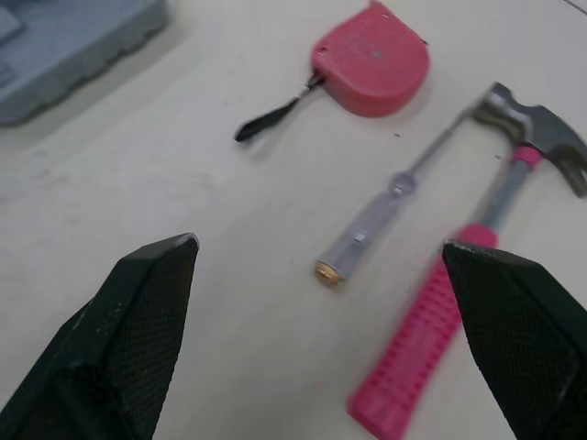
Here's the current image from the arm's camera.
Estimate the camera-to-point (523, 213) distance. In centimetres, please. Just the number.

18.3

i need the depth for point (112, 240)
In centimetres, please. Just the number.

16.6

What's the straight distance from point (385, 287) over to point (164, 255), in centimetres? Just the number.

11.7

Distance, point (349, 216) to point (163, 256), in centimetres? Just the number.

11.5

